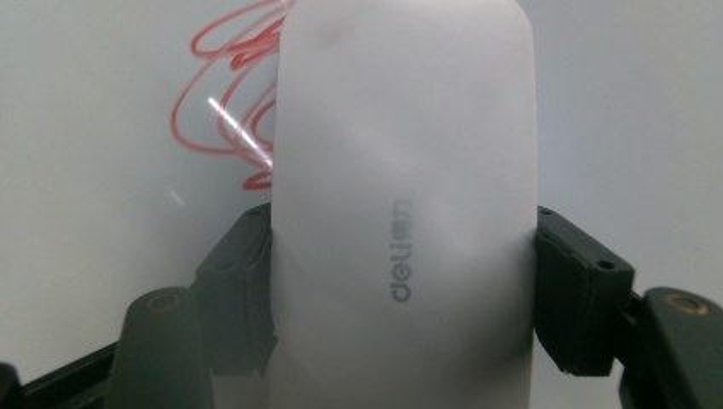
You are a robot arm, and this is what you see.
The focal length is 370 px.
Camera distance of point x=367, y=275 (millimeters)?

83 mm

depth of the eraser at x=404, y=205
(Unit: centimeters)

8.3 cm

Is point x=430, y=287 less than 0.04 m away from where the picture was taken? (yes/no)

no

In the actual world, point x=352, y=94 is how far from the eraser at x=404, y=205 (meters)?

0.028 m

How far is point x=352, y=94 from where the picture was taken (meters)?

0.086 m

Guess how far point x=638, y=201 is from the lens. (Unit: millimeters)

124 mm

